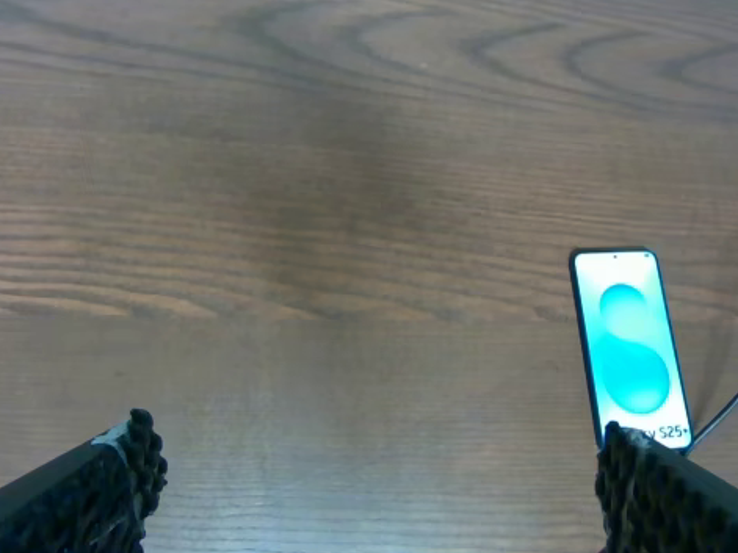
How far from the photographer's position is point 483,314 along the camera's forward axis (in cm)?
39.2

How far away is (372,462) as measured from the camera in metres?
0.35

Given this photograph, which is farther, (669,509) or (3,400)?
(3,400)

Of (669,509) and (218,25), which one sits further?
(218,25)

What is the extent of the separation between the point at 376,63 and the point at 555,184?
18.6 centimetres

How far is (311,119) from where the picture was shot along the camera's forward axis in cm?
41.8

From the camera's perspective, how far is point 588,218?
0.42 metres

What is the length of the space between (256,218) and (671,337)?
0.34 meters

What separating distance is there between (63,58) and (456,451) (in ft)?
1.41

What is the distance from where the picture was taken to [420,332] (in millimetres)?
382

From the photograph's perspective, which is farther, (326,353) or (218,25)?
(218,25)

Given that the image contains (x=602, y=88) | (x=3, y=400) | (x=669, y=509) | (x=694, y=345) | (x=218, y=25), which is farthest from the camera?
(x=602, y=88)

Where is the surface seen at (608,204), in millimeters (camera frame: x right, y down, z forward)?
(206, -62, 430)

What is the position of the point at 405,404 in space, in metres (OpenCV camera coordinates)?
(0.026, 0.093, 0.367)

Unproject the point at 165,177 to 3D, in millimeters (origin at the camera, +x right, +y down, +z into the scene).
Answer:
(-154, -75, 391)

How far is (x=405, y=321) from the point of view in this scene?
15.07 inches

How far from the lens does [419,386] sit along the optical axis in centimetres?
37.2

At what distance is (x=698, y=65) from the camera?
48.2 cm

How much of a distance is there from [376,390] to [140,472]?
279mm

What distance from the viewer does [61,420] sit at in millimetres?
340

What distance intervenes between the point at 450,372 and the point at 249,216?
19.1 cm

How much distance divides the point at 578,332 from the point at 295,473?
0.24 metres

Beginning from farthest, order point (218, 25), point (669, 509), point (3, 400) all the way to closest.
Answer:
1. point (218, 25)
2. point (3, 400)
3. point (669, 509)
